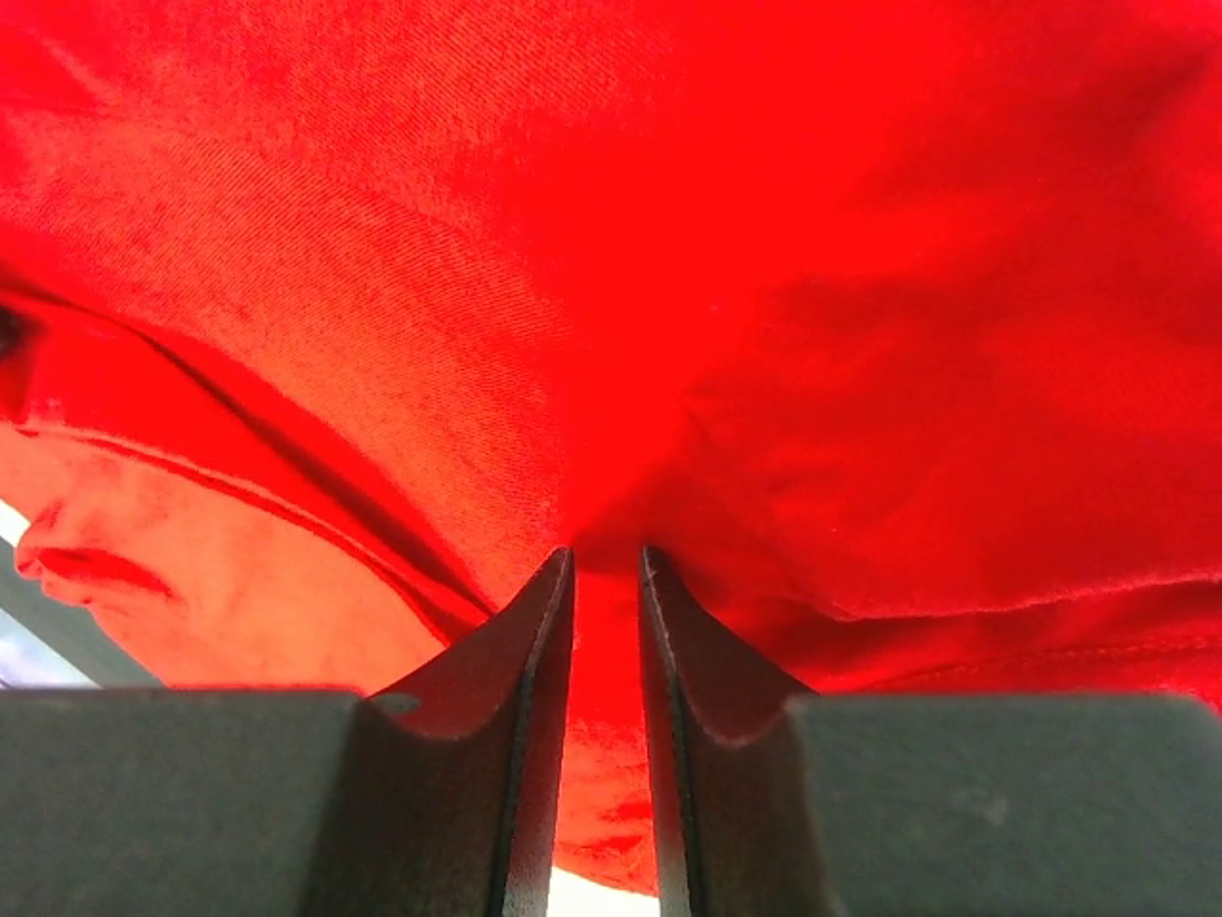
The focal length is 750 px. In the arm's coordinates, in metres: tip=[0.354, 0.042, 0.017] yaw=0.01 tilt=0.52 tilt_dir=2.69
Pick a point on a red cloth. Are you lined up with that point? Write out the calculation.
Red cloth: pixel (825, 300)
Where the gripper would land: (608, 559)
Gap right in the picture ≈ 0.033 m
Gap up in the picture ≈ 0.062 m
Picture right, in the arm's axes = (cos(yaw), sin(yaw)) = (cos(0.01), sin(0.01)) = (1.000, 0.010)
Picture up, in the arm's axes = (-sin(yaw), cos(yaw)) = (-0.010, 1.000)
Move = gap right × picture right + gap up × picture up = 0.033 × (1.000, 0.010) + 0.062 × (-0.010, 1.000) = (0.032, 0.062) m
Target = tip + move = (0.354, 0.042) + (0.032, 0.062) = (0.386, 0.104) m
Length of the move = √(0.032² + 0.062²) = 0.070 m
Lined up (within 0.02 m)? 0.070 ≥ 0.02, so no
